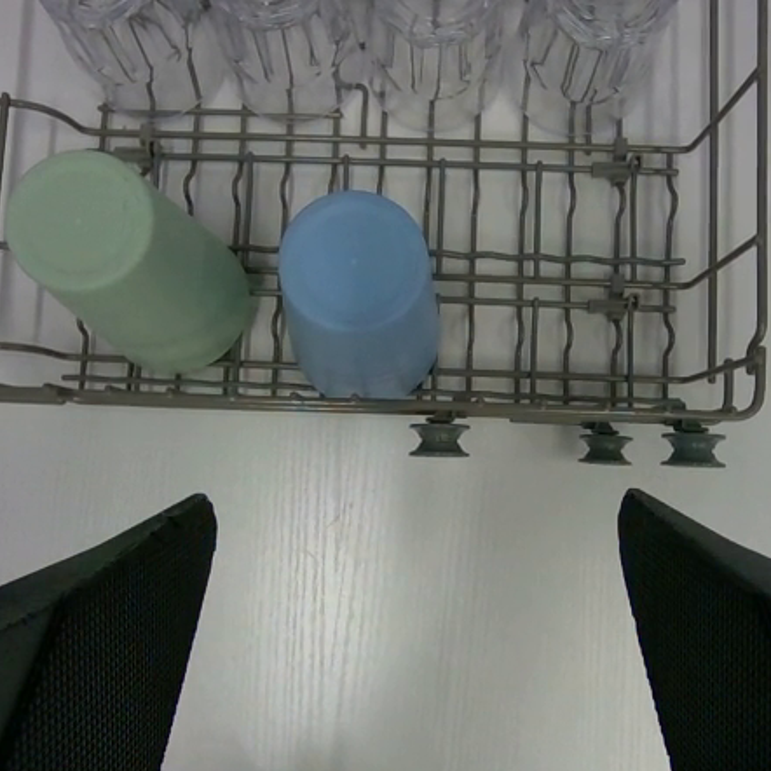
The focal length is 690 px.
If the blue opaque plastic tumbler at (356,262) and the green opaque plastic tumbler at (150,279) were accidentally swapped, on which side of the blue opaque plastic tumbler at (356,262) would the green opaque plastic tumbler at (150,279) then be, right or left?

Right.

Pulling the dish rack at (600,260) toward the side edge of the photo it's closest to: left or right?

Right.

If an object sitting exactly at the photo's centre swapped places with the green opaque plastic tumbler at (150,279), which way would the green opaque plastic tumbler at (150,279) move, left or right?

Right.

